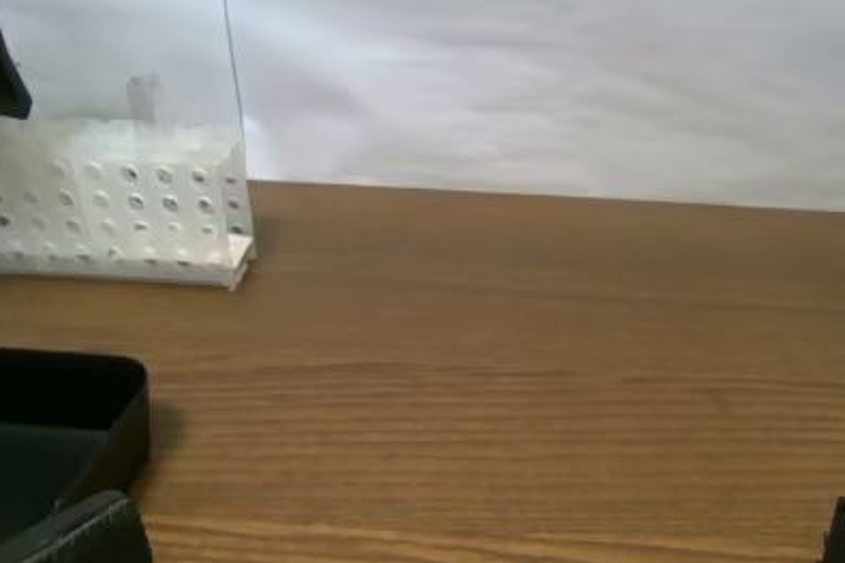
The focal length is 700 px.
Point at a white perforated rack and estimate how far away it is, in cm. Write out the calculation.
Pixel: (84, 198)
Edge pixels: (85, 274), (93, 120)
Apparent span = √((93 - 85)² + (274 - 120)²) = 154 px
Real span ≈ 10.2 cm
Distance = focal length · real span / apparent span = 700 · 10.2 / 154 = 46.4 cm
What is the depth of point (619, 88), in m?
0.581
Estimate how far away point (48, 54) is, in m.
0.573
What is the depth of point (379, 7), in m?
0.551
